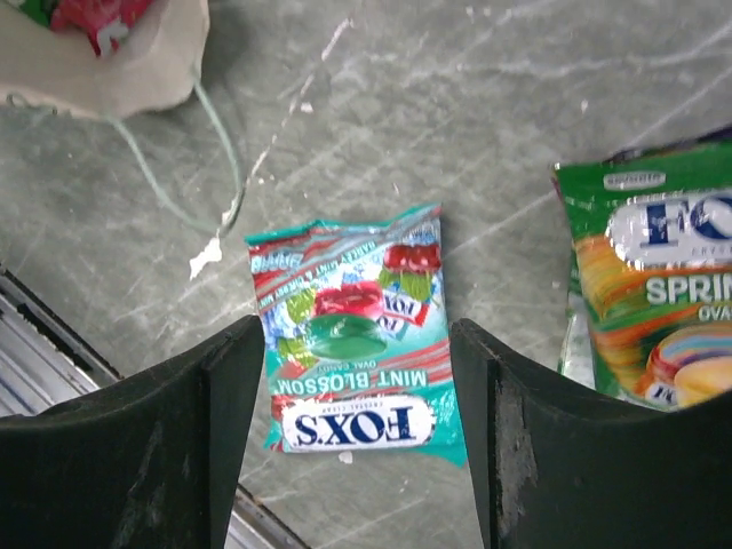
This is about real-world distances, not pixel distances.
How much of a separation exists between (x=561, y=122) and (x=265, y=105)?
0.197m

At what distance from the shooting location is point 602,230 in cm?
20.2

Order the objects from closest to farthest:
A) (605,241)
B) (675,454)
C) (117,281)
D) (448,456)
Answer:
(675,454) → (605,241) → (448,456) → (117,281)

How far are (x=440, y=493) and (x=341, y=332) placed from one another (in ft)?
0.424

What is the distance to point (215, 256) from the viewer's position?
0.332 m

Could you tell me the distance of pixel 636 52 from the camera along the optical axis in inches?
10.15

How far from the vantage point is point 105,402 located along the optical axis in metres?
0.078

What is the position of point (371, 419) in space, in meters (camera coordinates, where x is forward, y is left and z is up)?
(0.278, 0.002, -0.091)

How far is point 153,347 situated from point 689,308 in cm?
34.7

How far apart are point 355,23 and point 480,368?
0.273 meters

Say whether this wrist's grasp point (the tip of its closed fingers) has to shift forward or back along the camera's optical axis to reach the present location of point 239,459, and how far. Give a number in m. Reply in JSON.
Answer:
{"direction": "back", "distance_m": 0.029}

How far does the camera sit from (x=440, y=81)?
286mm

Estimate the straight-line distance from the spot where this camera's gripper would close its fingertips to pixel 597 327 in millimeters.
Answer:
124

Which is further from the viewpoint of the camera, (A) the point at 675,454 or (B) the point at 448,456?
(B) the point at 448,456

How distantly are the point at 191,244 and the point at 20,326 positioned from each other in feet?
0.611

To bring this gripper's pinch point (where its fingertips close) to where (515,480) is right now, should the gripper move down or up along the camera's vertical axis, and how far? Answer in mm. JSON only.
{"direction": "down", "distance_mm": 22}

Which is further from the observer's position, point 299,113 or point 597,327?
point 299,113

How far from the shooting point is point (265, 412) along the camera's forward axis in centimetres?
32.5

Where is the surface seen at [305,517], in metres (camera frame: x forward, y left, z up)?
(0.321, 0.049, -0.177)

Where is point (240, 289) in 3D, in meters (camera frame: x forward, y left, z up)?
(0.328, 0.098, -0.014)

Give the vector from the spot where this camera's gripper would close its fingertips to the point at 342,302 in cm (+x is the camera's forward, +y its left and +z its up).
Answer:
(12.1, 1.6, -0.2)

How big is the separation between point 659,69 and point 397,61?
0.508 feet

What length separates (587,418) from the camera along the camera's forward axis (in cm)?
6.2

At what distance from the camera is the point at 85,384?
1.202 ft

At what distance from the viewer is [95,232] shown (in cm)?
35.9

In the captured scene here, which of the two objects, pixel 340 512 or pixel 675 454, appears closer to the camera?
pixel 675 454

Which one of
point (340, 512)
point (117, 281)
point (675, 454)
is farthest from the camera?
point (117, 281)
